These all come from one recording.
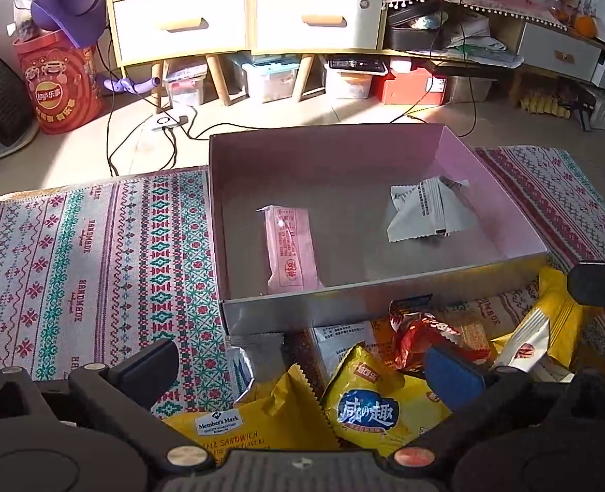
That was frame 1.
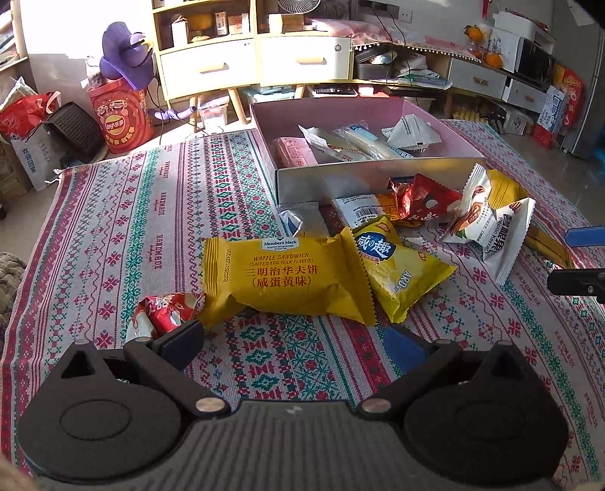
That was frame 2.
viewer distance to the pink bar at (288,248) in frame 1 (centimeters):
26.8
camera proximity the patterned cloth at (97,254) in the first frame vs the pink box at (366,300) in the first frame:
pink box
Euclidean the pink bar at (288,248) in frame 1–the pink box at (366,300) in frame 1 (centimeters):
6.6
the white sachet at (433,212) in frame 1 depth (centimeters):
29.2
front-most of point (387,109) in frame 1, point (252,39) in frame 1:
point (252,39) in frame 1
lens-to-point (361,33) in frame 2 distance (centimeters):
84.9
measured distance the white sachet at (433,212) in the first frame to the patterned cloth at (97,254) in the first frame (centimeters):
28.0
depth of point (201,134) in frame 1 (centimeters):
102.0
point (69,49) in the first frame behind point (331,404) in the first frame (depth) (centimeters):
68.3
